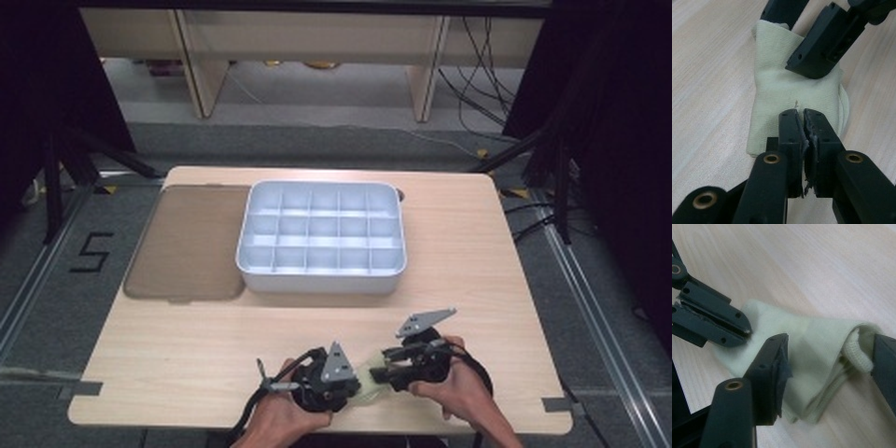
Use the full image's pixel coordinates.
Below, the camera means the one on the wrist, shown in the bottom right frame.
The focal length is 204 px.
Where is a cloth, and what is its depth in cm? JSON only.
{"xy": [810, 340], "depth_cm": 9.8}
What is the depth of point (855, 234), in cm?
15.7
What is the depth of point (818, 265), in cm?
15.5
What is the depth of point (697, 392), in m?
0.14
